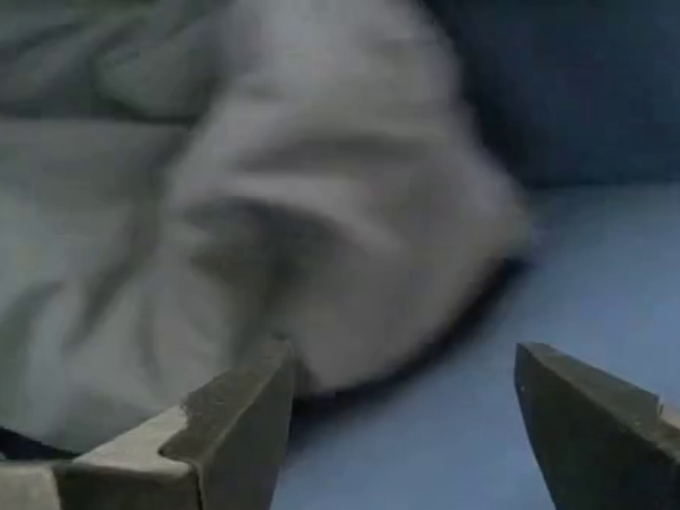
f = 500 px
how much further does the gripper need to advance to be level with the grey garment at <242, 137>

The grey garment at <242, 137> is 92 millimeters ahead.

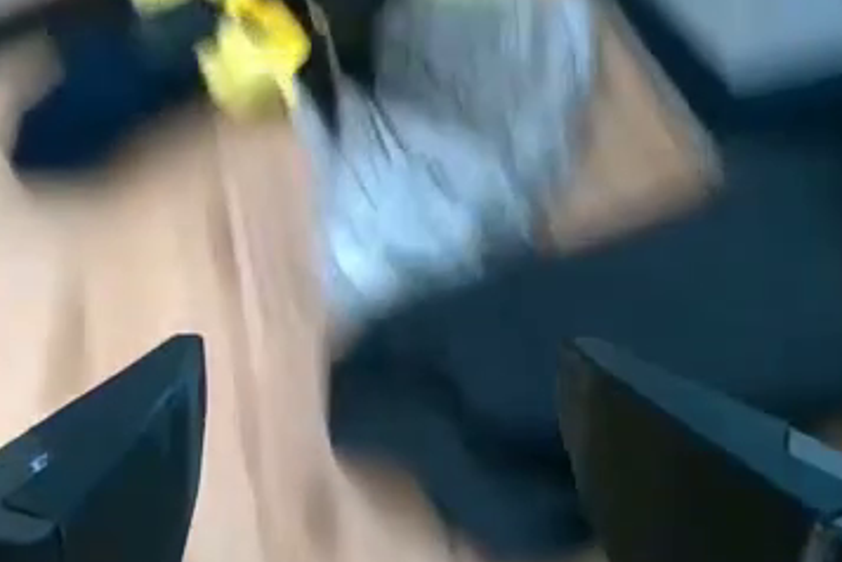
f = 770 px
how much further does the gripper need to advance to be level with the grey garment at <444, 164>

The grey garment at <444, 164> is 318 millimeters ahead.

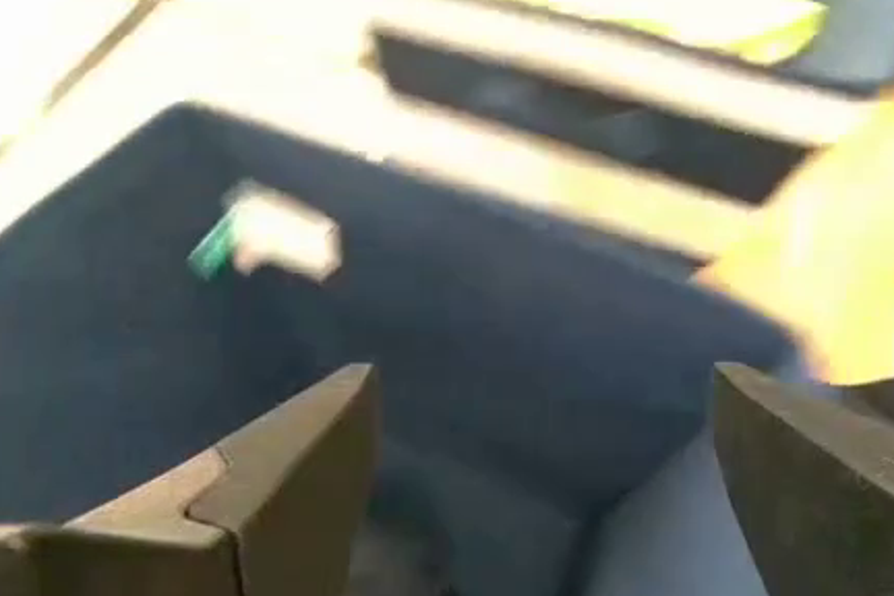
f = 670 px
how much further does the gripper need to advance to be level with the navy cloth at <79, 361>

The navy cloth at <79, 361> is 148 millimeters ahead.

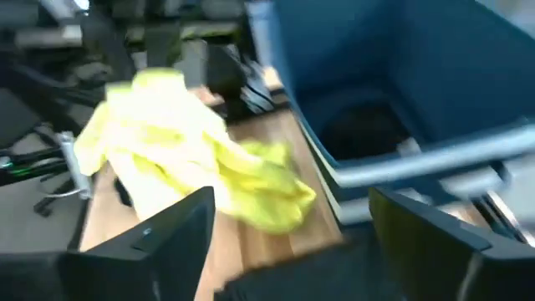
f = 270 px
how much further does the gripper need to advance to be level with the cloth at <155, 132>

The cloth at <155, 132> is 106 millimeters ahead.

